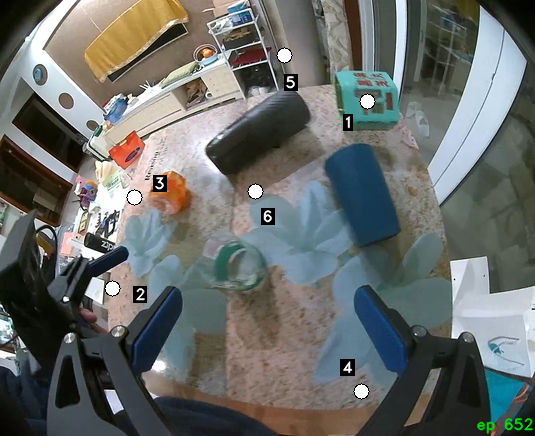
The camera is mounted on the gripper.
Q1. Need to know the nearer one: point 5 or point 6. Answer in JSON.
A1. {"estimate": "point 6"}

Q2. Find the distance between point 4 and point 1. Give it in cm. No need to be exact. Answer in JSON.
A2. {"estimate_cm": 39}

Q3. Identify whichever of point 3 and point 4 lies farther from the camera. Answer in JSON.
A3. {"estimate": "point 3"}

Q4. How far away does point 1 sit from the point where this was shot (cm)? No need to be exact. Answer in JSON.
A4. {"estimate_cm": 23}

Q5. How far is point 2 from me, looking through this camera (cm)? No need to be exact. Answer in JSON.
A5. {"estimate_cm": 34}

